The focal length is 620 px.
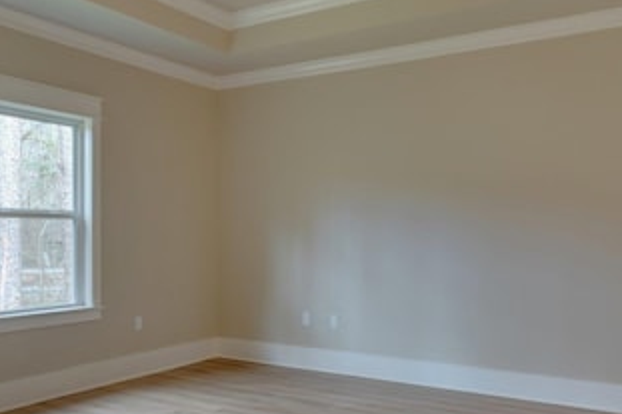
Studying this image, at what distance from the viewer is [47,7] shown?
4.13m

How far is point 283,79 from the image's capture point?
5.76 m

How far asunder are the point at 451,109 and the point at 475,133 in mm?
278

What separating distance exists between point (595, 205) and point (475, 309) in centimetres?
113

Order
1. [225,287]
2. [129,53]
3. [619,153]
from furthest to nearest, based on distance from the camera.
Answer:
[225,287] → [129,53] → [619,153]

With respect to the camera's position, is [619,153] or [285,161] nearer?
[619,153]

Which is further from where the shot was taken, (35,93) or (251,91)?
(251,91)

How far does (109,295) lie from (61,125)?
4.61 feet

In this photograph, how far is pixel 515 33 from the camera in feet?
15.3

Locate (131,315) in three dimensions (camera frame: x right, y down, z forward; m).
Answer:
(-1.54, 0.92, 5.17)

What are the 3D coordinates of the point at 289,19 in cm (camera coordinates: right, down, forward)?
(-18, -148, 496)

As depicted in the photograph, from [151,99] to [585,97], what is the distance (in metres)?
3.46

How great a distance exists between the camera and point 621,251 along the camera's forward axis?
4298 mm

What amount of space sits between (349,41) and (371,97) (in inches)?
23.1

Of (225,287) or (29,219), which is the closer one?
(29,219)

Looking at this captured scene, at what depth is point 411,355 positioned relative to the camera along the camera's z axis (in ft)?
16.4

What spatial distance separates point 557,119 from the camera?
4544 mm

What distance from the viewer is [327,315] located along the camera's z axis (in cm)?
543

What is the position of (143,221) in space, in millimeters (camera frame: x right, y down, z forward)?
(-1467, 127, 5317)

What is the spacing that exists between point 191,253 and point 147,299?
0.67 metres

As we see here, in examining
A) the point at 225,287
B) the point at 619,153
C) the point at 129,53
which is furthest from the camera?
the point at 225,287

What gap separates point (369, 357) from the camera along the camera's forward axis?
17.1ft

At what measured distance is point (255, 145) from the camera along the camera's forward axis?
5.92 metres
